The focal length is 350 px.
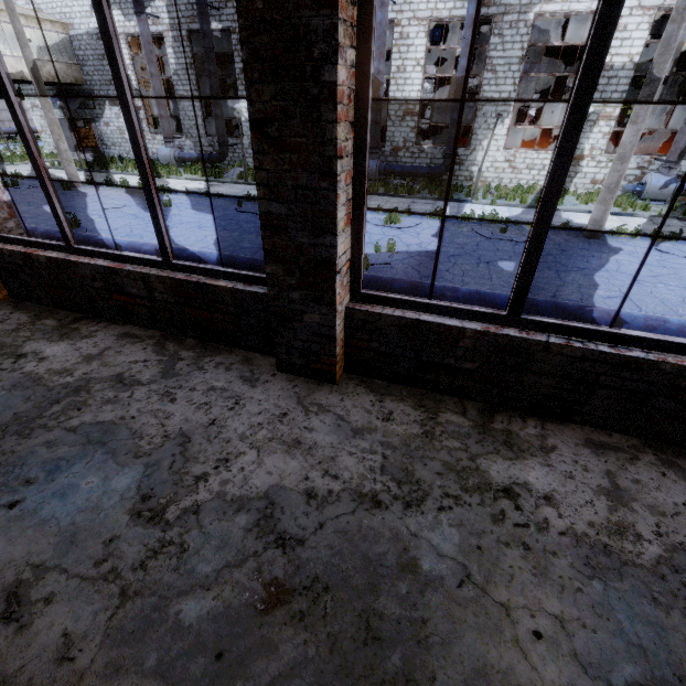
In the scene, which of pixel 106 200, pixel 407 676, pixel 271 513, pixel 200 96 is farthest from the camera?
pixel 200 96

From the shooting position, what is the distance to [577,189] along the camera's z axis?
17867 mm

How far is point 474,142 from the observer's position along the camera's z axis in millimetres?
18274

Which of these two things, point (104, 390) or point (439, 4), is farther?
point (439, 4)

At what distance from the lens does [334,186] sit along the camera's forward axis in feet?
7.51

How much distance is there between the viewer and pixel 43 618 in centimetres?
170

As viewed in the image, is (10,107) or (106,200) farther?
(106,200)

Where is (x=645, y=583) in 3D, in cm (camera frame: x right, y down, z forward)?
(161, 128, 186)

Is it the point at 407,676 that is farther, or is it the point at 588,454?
the point at 588,454

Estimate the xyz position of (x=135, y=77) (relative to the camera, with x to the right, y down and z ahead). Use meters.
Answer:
(-13.10, -16.68, 22.37)

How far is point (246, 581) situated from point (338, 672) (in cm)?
60

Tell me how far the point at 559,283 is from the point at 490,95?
14.0 m

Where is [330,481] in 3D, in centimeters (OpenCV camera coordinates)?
(-9, 93, 235)

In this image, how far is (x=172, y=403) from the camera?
2961 millimetres

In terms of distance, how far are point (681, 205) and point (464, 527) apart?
21.2 meters

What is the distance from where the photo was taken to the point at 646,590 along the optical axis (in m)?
1.83

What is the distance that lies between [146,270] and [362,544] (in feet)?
10.5

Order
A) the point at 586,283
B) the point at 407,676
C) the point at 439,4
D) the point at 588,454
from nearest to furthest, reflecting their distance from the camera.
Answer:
the point at 407,676 → the point at 588,454 → the point at 586,283 → the point at 439,4

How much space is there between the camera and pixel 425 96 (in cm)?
5222

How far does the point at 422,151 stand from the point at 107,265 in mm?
19501

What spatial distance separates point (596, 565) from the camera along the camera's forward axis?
6.35 feet

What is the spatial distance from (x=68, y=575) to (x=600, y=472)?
331cm

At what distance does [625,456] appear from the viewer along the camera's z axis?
8.42 ft
